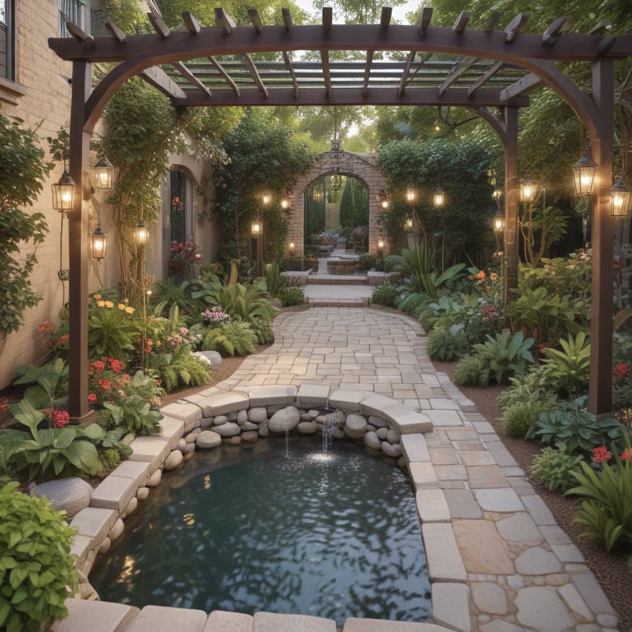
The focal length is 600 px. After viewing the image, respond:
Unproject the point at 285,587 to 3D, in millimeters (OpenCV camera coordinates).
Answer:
(-178, 1583, 3504)

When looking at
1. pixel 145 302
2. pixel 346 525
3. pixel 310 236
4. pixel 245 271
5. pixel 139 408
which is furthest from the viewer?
pixel 310 236

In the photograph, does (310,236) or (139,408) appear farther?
(310,236)

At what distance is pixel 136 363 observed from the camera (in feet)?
22.1

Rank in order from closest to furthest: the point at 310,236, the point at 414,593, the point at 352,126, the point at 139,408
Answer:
the point at 414,593, the point at 139,408, the point at 310,236, the point at 352,126

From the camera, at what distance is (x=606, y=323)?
4.84 metres

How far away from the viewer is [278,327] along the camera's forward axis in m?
10.5

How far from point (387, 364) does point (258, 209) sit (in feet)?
25.4

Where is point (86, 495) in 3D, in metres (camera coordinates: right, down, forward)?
(-1.54, 1.21, 4.04)

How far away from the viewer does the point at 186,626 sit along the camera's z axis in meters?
2.83

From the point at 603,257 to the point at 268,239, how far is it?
11.5 metres

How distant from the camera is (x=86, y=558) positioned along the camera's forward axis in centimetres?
356

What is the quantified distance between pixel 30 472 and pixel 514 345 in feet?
16.6

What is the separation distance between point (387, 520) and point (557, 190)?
777 cm

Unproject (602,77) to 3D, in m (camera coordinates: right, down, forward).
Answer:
(2.31, -1.92, 4.84)

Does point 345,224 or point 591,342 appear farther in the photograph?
point 345,224

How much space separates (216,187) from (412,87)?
302 inches

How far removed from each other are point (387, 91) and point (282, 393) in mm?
3768

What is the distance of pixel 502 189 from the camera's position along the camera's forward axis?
1091 cm

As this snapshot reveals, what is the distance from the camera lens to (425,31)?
493 cm

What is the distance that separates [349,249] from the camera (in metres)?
23.0

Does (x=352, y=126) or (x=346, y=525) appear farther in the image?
(x=352, y=126)

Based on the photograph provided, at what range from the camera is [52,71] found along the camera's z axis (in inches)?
268
